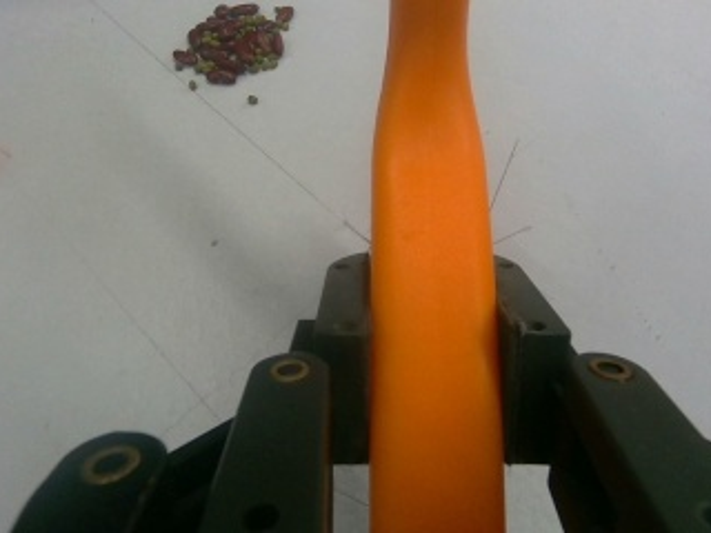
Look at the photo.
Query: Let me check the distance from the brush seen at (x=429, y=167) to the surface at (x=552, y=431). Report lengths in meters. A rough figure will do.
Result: 0.05 m.
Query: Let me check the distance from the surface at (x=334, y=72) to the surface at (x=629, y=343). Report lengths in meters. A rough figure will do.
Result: 0.20 m.
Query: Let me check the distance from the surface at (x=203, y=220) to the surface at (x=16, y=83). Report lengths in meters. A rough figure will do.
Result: 0.13 m.
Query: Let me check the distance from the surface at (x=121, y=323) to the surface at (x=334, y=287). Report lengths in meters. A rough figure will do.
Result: 0.14 m.
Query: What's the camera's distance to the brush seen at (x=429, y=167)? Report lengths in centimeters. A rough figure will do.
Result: 9 cm.
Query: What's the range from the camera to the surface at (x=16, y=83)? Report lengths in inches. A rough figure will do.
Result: 10 in.
